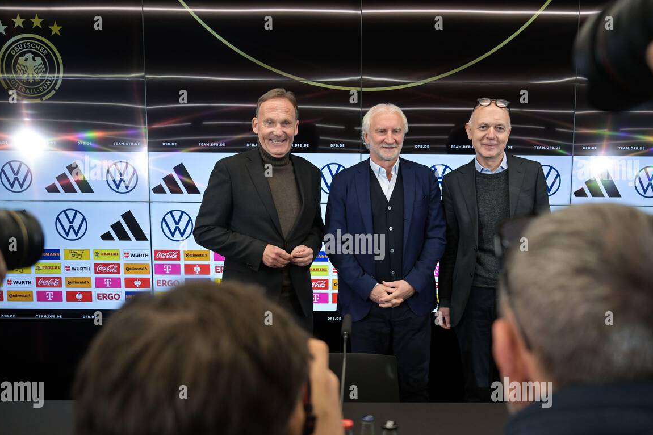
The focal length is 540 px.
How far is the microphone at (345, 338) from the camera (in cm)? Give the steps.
Opposite edges: (346, 314), (344, 401)
Physical span parallel to the image plane ≈ 27.9 cm
Span in the image = √((346 − 344)² + (401 − 314)²) = 87 px
Distance = focal length × physical span / span in the image = 540 × 27.9 / 87 = 173.2 cm
